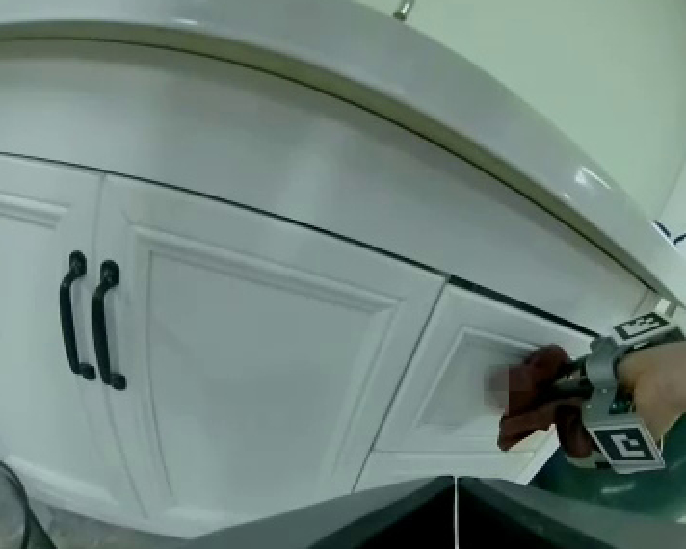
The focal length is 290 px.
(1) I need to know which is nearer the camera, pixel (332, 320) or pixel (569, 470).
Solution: pixel (332, 320)
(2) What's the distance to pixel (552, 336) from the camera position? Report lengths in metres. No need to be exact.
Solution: 0.26 metres
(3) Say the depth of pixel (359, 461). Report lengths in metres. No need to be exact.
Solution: 0.30 metres
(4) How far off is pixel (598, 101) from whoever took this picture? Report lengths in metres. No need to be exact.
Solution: 0.69 metres
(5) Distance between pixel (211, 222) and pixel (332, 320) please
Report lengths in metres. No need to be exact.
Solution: 0.12 metres
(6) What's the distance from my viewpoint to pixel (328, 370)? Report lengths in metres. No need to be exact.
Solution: 0.26 metres
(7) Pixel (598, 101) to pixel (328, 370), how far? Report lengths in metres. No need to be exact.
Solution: 1.15 metres
